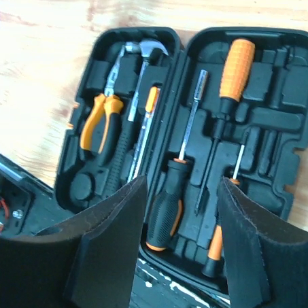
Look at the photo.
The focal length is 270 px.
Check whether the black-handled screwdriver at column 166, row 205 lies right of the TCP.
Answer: Nope
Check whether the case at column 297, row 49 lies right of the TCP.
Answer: Yep
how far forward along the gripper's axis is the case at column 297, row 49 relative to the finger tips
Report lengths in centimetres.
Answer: 15.3cm
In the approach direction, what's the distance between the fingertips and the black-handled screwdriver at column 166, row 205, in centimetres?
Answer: 5.0cm
